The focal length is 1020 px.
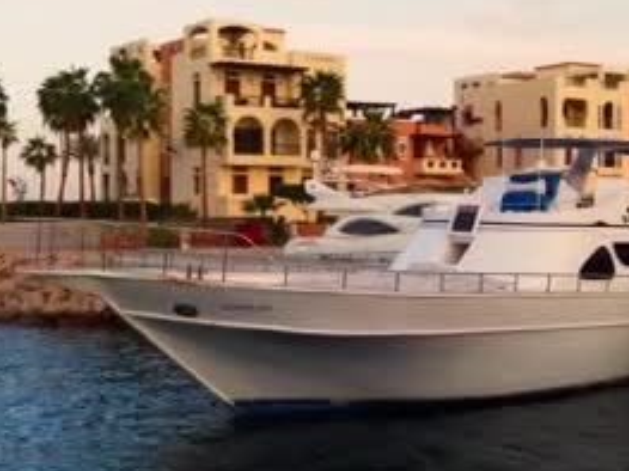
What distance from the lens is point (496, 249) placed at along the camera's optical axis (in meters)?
18.7

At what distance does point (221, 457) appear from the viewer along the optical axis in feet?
48.9

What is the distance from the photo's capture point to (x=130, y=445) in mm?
15821

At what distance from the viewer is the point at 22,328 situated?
2904 cm

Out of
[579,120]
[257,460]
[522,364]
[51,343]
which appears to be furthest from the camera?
[579,120]

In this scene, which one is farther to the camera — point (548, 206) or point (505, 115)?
point (505, 115)

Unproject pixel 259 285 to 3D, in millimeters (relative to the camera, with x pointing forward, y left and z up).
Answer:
(15441, 822, -754)

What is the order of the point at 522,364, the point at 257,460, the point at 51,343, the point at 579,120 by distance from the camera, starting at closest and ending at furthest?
the point at 257,460, the point at 522,364, the point at 51,343, the point at 579,120

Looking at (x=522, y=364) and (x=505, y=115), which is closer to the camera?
(x=522, y=364)

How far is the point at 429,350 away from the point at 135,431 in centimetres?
495

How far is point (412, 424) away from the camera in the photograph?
16.3m

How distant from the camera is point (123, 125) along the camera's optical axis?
52252 millimetres

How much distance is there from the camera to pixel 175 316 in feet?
51.5

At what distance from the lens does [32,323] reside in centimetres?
2990

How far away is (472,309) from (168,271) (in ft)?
16.0

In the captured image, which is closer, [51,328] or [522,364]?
[522,364]

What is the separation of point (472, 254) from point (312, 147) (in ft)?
131

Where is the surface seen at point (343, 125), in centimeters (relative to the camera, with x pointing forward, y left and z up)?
(5826, -167, 633)

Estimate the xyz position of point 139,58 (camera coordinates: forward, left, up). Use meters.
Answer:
(59.83, 10.19, 10.37)

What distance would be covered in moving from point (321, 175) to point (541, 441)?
33571 mm

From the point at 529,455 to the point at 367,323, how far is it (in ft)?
10.2

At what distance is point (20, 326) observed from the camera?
29537 millimetres

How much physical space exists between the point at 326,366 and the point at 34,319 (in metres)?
16.7
